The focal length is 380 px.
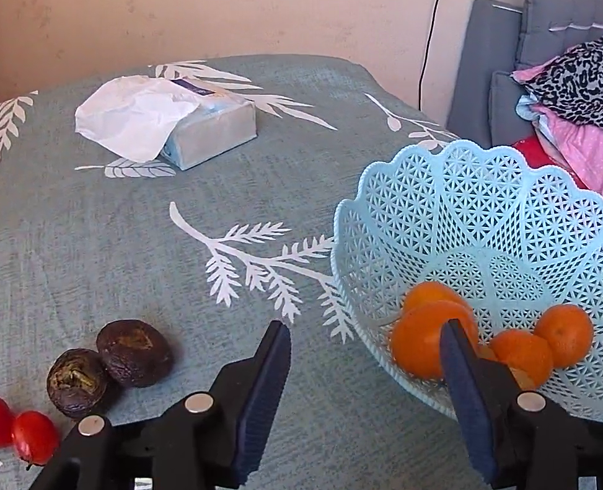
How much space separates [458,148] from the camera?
25.4 cm

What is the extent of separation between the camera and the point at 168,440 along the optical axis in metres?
0.069

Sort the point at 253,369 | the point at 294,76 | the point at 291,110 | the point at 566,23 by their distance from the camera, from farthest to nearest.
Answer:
the point at 566,23
the point at 294,76
the point at 291,110
the point at 253,369

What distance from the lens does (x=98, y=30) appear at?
2.596 feet

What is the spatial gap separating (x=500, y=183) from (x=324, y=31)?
1.022 meters

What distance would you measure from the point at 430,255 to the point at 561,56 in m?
1.458

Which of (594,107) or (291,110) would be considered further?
(594,107)

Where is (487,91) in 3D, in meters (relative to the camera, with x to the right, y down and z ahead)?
(0.709, -0.604, 1.275)

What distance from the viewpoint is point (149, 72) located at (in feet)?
1.436

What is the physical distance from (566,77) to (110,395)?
156.4 centimetres

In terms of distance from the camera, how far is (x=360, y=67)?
51.7 centimetres

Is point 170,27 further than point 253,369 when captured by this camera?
Yes

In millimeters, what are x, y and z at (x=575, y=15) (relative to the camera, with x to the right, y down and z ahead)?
(1096, -965, 1064)

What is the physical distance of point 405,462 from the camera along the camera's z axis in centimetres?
15.7

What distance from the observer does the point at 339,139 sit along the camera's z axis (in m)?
0.374

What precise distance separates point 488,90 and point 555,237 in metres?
1.305

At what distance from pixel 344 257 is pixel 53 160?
12.79 inches

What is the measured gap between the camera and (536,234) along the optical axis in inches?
9.77

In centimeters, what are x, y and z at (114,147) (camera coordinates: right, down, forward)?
(-17.1, -8.4, 30.6)

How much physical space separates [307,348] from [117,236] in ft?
0.529

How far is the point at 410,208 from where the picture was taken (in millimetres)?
255

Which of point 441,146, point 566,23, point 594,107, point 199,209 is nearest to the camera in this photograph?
point 199,209

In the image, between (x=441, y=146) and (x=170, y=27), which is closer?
(x=441, y=146)
